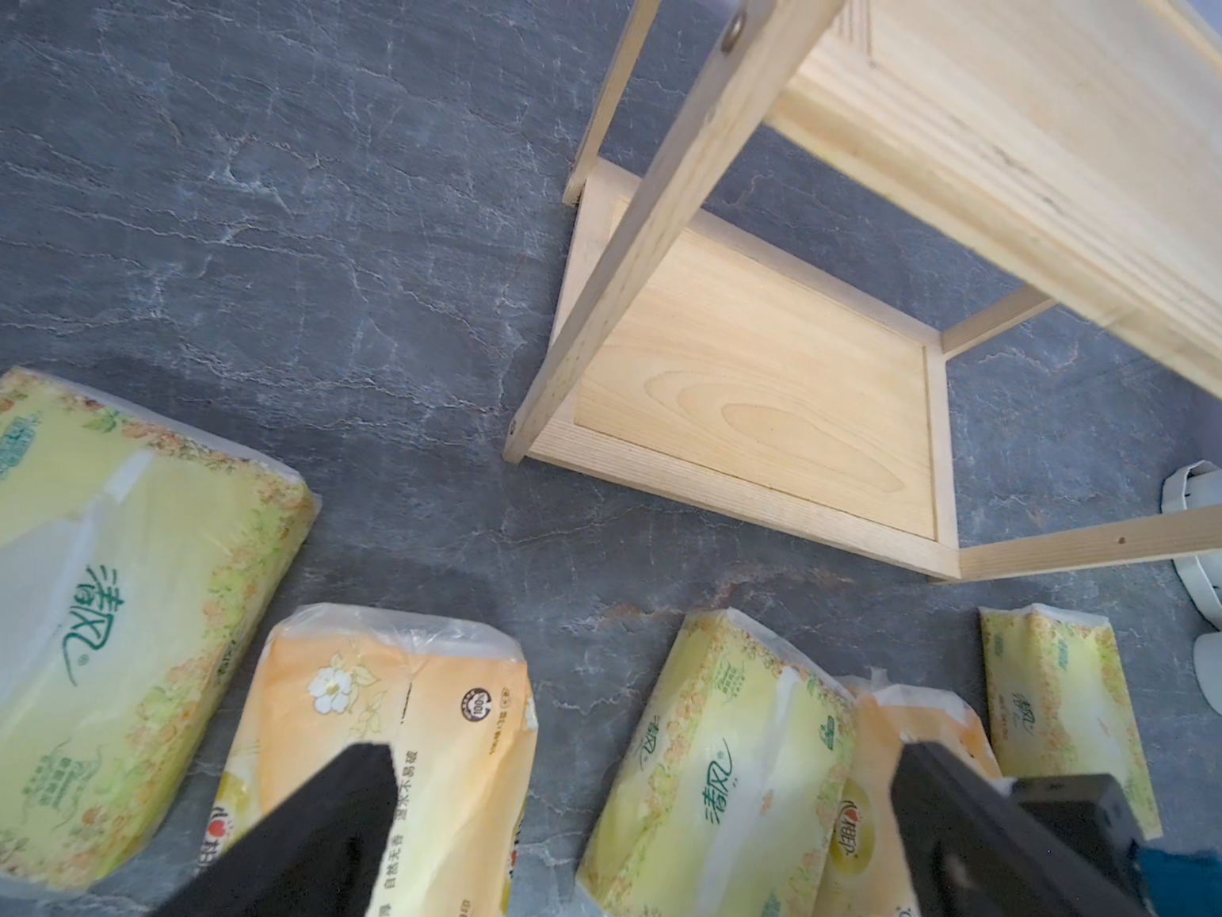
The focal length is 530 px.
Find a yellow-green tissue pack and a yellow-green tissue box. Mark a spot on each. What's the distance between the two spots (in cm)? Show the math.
Yellow-green tissue pack: pixel (715, 827), depth ≈ 22.8 cm
Yellow-green tissue box: pixel (1058, 695), depth ≈ 33.0 cm
Gap in the image plane ≈ 22.8 cm
Depth gap = 33.0 - 22.8 = 10.2 cm
Distance = sqrt(gap in the image plane^2 + depth gap^2) = sqrt(22.8^2 + 10.2^2) = 25.0 cm
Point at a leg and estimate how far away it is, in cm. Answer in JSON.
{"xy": [773, 31], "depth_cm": 8.2}
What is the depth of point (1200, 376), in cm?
13.8
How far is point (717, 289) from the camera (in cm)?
33.1
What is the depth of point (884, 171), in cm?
10.0
